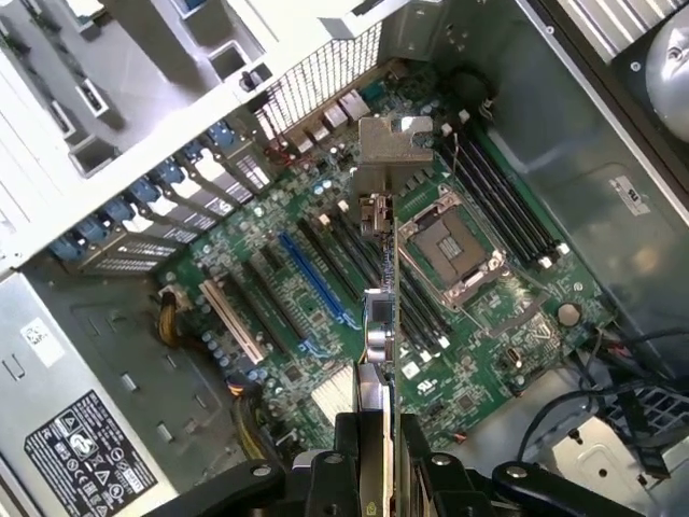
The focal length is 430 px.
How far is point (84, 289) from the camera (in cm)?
28.5
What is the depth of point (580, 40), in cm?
23.9
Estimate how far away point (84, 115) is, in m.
0.402
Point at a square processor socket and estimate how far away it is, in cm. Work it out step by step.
Pixel: (448, 245)
Edges: (432, 223), (469, 274)
Size in pixels = √((469 − 432)² + (274 − 223)²) = 63 px
True size ≈ 5.7 cm
Distance = focal length × true size / size in pixels = 430 × 5.7 / 63 = 38.9 cm
